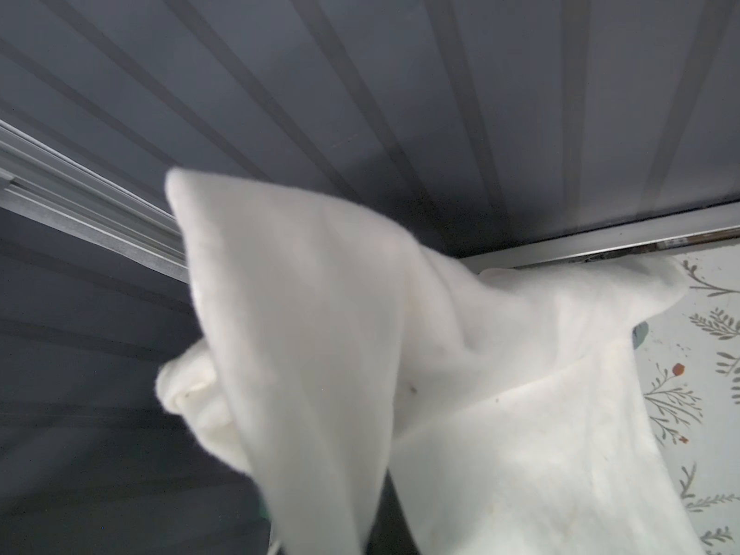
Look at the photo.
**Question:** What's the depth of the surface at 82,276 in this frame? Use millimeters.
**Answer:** Somewhere near 273 mm.

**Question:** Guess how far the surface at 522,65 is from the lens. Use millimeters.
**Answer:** It's about 185 mm away.

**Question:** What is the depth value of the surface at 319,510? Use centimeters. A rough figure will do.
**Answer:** Its depth is about 7 cm.

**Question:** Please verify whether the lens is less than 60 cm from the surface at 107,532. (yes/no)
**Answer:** Yes.

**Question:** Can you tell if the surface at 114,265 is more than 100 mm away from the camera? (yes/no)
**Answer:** Yes.

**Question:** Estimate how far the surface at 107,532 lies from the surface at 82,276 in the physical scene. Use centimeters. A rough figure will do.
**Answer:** Somewhere around 22 cm.

